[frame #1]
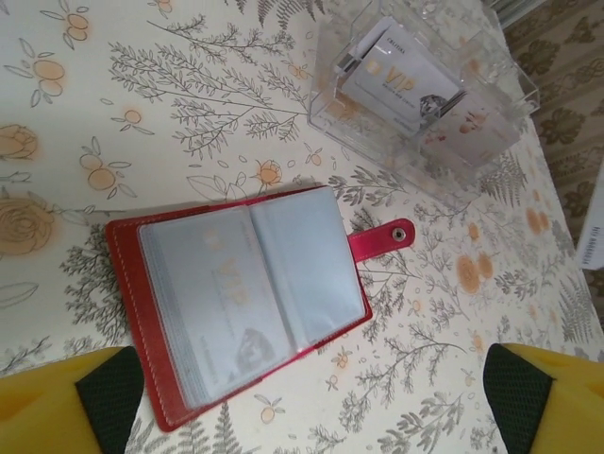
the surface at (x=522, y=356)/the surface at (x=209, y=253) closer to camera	The surface at (x=522, y=356).
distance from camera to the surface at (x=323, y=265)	245 millimetres.
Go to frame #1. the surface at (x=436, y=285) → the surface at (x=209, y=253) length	222 millimetres.
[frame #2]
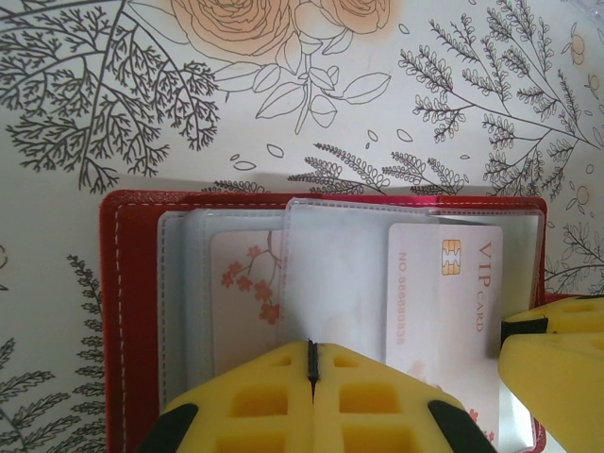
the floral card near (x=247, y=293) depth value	91 millimetres.
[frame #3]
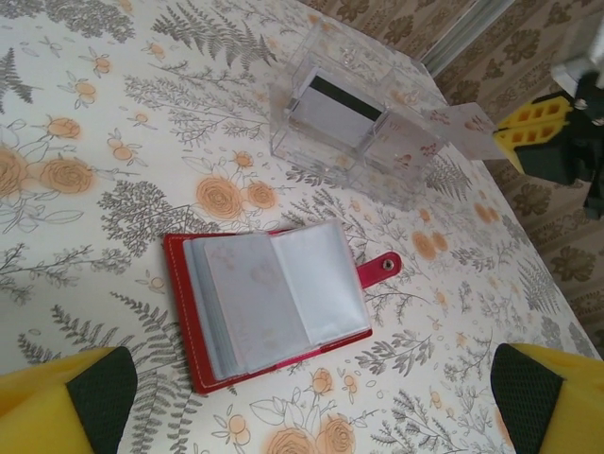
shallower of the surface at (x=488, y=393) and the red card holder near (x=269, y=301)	The red card holder near (x=269, y=301).
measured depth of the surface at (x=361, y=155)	418 millimetres.
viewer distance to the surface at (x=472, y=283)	468 millimetres.
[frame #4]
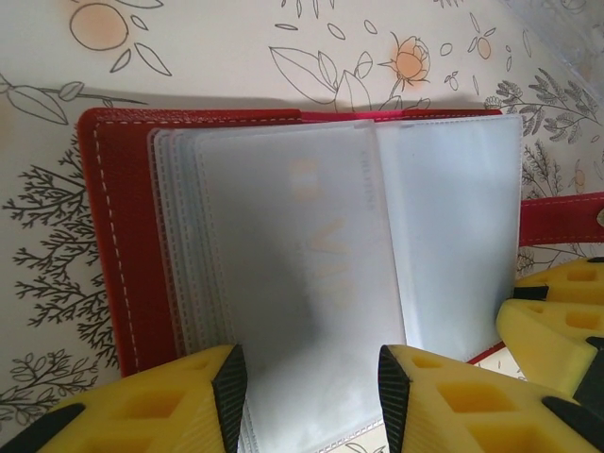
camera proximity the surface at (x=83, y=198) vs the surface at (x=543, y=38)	The surface at (x=83, y=198).
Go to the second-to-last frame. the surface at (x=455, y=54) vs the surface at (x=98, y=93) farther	The surface at (x=455, y=54).
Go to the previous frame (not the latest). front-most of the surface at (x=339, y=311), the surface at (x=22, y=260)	The surface at (x=22, y=260).
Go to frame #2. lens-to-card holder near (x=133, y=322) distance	88 millimetres.
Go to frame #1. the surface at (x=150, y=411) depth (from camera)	173 millimetres.
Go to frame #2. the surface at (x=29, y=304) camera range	82 millimetres.
